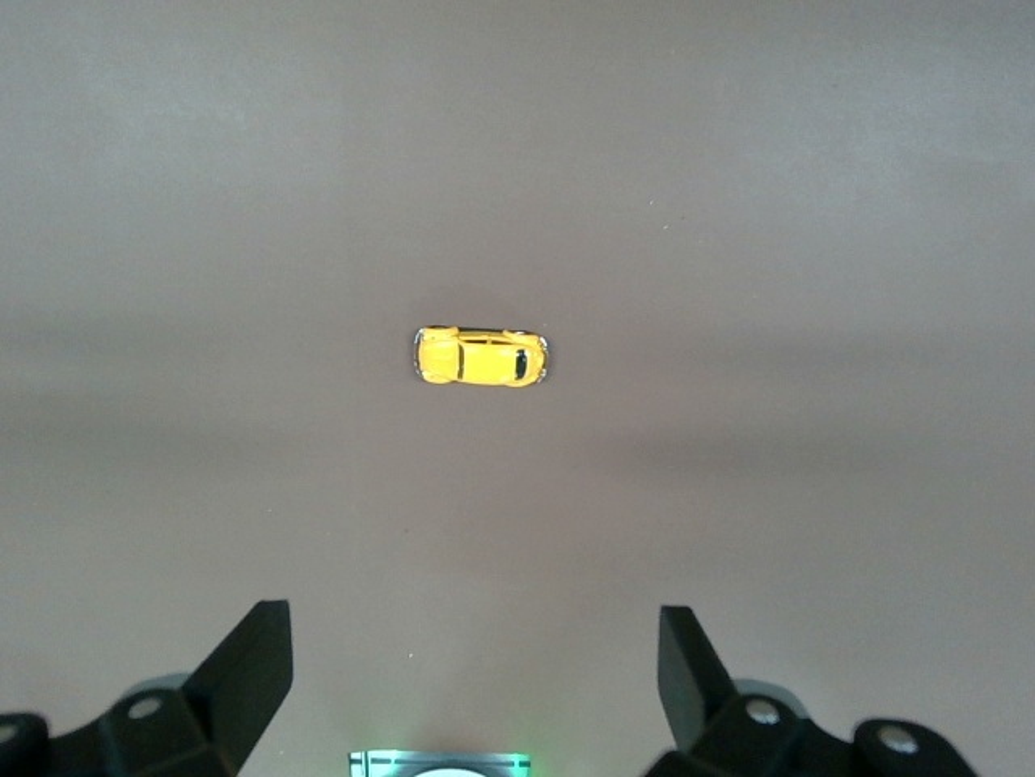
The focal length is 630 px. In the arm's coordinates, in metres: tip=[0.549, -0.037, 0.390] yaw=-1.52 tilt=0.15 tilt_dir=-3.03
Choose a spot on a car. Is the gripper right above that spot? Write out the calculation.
Car: at (482, 358)
Spot straight below the gripper: (498, 348)
Offset right in the picture ≈ -0.013 m
Offset up in the picture ≈ -0.008 m
Picture right, in the arm's axes = (cos(yaw), sin(yaw)) = (cos(-1.52), sin(-1.52)) = (0.051, -0.999)
Picture up, in the arm's axes = (-sin(yaw), cos(yaw)) = (0.999, 0.051)
Move = offset right · picture right + offset up · picture up = -0.013 · (0.051, -0.999) + (-0.008) · (0.999, 0.051) = (-0.009, 0.013) m
New position = tip + move = (0.549, -0.037) + (-0.009, 0.013) = (0.540, -0.024) m
Length of the move = √((-0.009)² + 0.013²) = 0.016 m
Lined up (within 0.02 m)? 0.016 < 0.02, so yes
